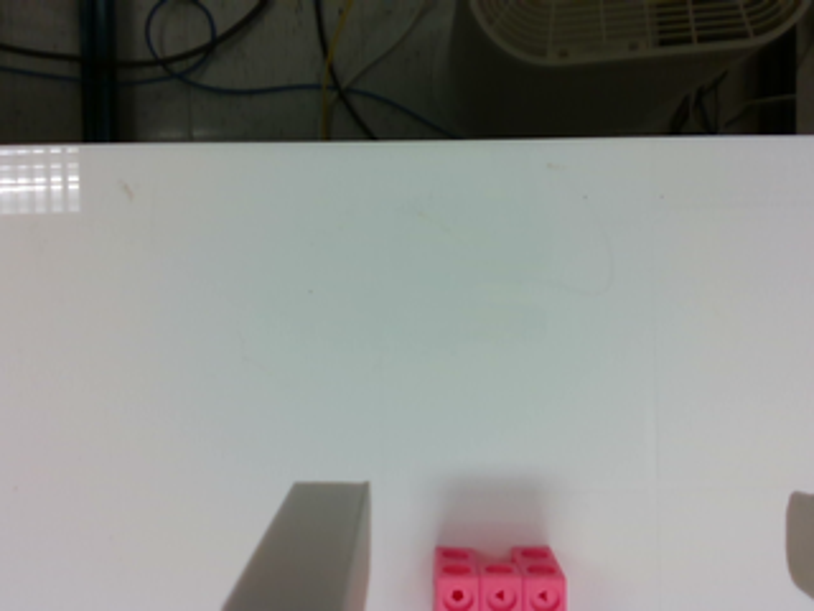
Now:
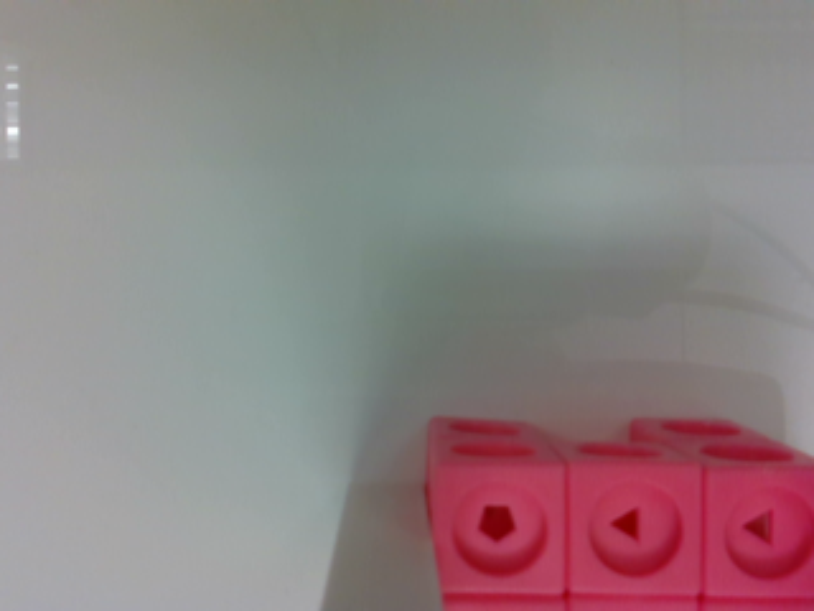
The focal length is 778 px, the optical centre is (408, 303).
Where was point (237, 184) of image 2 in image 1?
[360, 457]
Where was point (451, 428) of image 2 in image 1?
[443, 555]
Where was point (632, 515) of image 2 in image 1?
[501, 591]
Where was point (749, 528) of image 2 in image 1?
[539, 596]
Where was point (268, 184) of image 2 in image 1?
[372, 456]
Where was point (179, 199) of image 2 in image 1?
[338, 463]
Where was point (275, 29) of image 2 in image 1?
[375, 398]
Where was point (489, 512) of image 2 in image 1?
[455, 591]
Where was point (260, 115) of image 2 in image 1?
[369, 430]
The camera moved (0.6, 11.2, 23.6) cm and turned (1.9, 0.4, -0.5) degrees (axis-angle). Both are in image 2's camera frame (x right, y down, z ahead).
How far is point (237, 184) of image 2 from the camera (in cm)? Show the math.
Same point in image 1: (360, 457)
Lens distortion: small
Without the rotation = (360, 457) rotated by (-1.9, -0.4, 0.5) degrees = (353, 484)
Parallax in y = 484 - 184 = 300 px
Pixels from centre = 484 - 303 = 181 px
Depth = (focal length * move down - pixels from centre * move ahead) / parallax = (778 * 11.2 - 181 * 23.6) / 300 = (8713.6 - 4271.6) / 300 = 4442 / 300 = 14.8 cm
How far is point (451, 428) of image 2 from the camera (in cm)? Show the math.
Same point in image 1: (443, 555)
Lens distortion: small
Without the rotation = (443, 555) rotated by (-1.9, -0.4, 0.5) degrees = (436, 584)
Parallax in y = 584 - 428 = 156 px
Pixels from centre = 584 - 303 = 281 px
Depth = (focal length * move down - pixels from centre * move ahead) / parallax = (778 * 11.2 - 281 * 23.6) / 156 = (8713.6 - 6631.6) / 156 = 2082 / 156 = 13.3 cm
